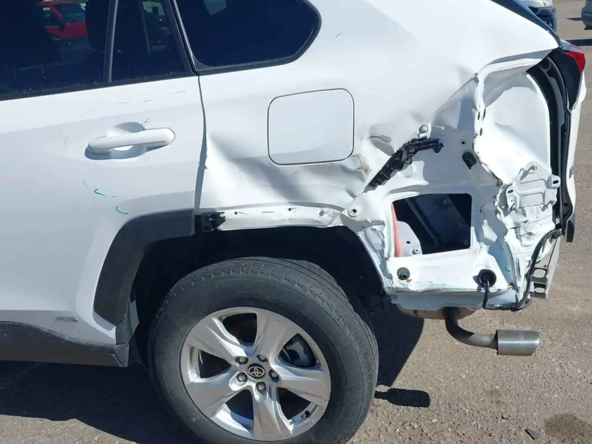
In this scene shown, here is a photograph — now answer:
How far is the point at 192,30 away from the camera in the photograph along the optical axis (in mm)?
2405

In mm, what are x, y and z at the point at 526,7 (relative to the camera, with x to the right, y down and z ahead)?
(860, -797, 2424)

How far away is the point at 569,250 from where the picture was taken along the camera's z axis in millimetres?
4416

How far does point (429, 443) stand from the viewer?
2767 mm

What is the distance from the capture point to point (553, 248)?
2609 mm

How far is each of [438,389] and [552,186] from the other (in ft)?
4.07

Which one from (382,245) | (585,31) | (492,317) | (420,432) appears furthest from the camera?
(585,31)

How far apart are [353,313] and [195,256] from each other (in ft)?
2.24

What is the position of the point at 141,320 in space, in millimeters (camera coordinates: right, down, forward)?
(-666, 427, 2784)

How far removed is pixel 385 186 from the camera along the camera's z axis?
2.30 meters

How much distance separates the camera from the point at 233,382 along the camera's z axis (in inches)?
101

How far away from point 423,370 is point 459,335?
0.79 meters

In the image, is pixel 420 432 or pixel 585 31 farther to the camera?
pixel 585 31

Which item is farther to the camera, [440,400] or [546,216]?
[440,400]

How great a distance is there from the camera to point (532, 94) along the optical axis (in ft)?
7.62

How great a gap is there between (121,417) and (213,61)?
173cm

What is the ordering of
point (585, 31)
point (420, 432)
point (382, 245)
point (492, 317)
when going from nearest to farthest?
point (382, 245) → point (420, 432) → point (492, 317) → point (585, 31)

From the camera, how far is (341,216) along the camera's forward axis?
2.31 metres

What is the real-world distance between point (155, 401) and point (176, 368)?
0.65 meters

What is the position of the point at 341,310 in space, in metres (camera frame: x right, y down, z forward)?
(0.17, 0.33, 2.39)

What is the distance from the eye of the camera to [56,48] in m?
2.55

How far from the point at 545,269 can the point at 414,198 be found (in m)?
0.57

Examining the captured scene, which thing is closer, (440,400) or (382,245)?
(382,245)
